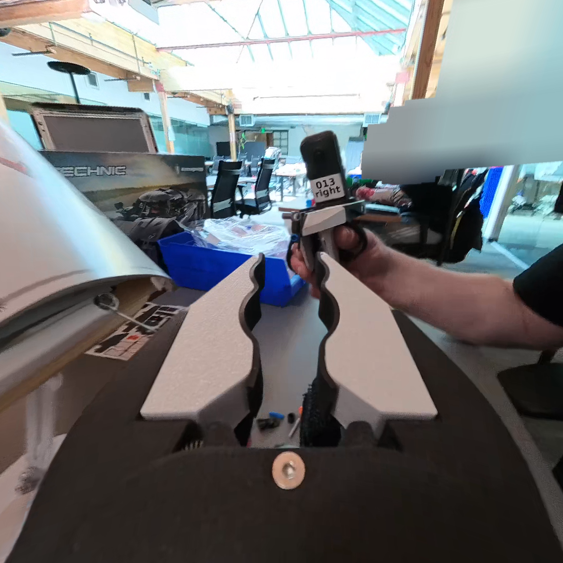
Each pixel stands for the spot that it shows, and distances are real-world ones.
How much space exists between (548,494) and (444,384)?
29.2cm

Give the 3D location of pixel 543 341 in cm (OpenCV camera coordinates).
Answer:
(35.2, 7.9, 34.8)

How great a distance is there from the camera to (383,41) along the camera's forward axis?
4.800m

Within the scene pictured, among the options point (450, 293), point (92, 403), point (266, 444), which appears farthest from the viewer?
point (450, 293)

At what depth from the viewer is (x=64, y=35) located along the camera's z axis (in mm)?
4852

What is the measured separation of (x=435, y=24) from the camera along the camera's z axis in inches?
116.51

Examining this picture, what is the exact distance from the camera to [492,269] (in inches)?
105.62

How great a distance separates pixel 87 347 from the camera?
0.542 ft

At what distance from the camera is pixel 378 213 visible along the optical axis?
158.5 centimetres

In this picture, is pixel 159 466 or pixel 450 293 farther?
pixel 450 293

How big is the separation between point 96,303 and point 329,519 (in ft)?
0.563

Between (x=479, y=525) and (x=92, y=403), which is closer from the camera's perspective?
(x=479, y=525)

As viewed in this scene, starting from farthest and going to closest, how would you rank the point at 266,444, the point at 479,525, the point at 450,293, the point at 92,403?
the point at 450,293 → the point at 266,444 → the point at 92,403 → the point at 479,525

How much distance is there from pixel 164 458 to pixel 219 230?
0.567m

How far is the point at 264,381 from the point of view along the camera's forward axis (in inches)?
13.50

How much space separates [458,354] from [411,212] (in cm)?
181.3

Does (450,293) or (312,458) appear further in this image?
(450,293)

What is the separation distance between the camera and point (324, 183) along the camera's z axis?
0.337 meters

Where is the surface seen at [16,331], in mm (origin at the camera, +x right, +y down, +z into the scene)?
(-121, 23, 128)

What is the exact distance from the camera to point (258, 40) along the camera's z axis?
16.239ft

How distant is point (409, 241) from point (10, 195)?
82.25 inches

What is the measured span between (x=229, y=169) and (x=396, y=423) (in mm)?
2545

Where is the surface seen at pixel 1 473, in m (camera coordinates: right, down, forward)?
(-0.243, 0.167, 0.243)
